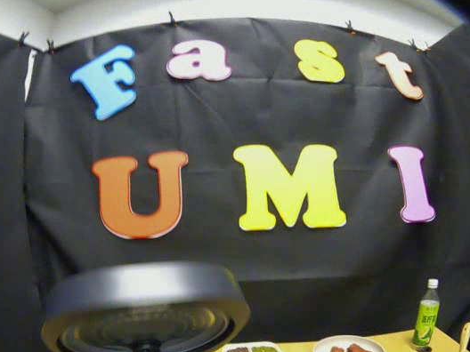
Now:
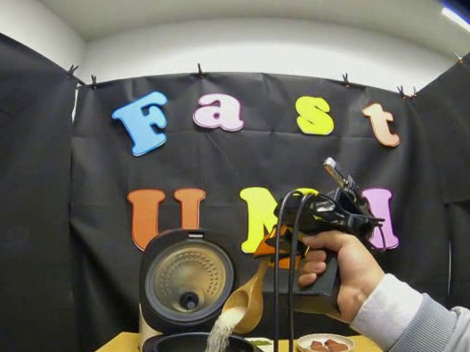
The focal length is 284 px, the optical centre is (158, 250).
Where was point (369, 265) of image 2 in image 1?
moved
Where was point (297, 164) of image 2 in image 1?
[304, 117]
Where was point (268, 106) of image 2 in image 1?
[260, 51]
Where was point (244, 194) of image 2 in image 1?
[238, 154]
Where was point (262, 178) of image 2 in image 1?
[260, 134]
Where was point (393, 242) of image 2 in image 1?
[429, 212]
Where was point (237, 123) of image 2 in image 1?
[223, 70]
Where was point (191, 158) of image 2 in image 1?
[169, 116]
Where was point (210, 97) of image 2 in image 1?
[187, 45]
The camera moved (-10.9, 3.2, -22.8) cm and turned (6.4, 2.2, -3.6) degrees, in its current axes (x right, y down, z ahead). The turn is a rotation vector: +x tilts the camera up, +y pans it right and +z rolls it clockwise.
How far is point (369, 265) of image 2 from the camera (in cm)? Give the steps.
In image 1: it moved, so can't triangulate
Depth ≈ 25.9 cm
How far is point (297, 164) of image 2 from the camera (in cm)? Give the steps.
In image 1: (304, 117)
Lens distortion: too large to triangulate
Depth ≈ 102.6 cm
